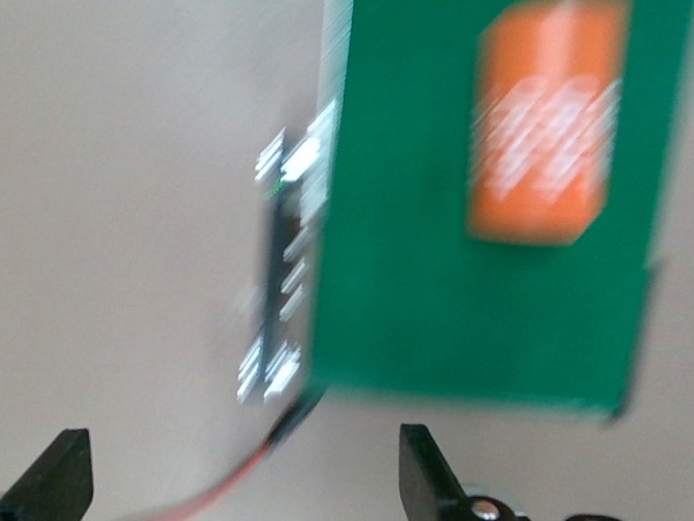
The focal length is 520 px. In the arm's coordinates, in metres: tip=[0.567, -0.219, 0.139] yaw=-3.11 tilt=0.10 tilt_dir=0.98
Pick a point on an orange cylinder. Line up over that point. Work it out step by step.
Orange cylinder: at (554, 49)
Going straight down, the gripper lands at: (269, 343)
Offset right in the image ~ 0.117 m
Offset up in the image ~ 0.126 m
Image right, in the arm's axes = (cos(yaw), sin(yaw)) = (cos(-3.11), sin(-3.11)) = (-1.000, -0.032)
Image up, in the arm's axes = (-sin(yaw), cos(yaw)) = (0.032, -1.000)
Move = offset right * image right + offset up * image up = 0.117 * (-1.000, -0.032) + 0.126 * (0.032, -1.000) = (-0.113, -0.130) m
New position = tip + move = (0.567, -0.219) + (-0.113, -0.130) = (0.454, -0.349) m
Length of the move = sqrt((-0.113)**2 + (-0.130)**2) = 0.172 m
Lined up before moving (within 0.02 m)? 0.172 >= 0.02, so no
